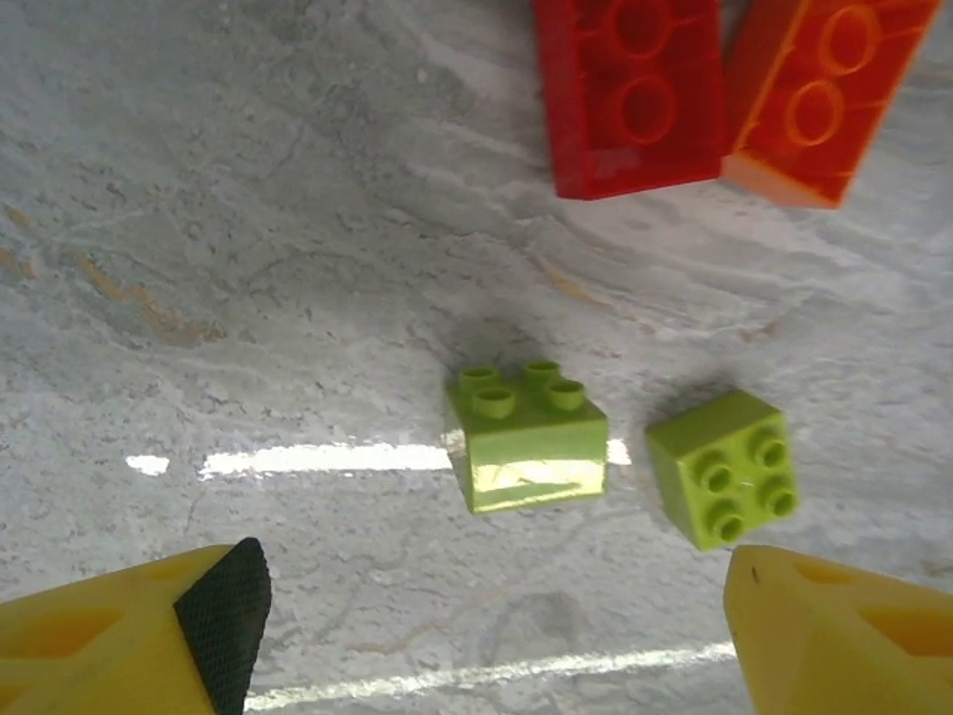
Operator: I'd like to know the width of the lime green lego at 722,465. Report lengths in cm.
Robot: 3.6 cm
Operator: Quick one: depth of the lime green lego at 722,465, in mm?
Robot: 148 mm
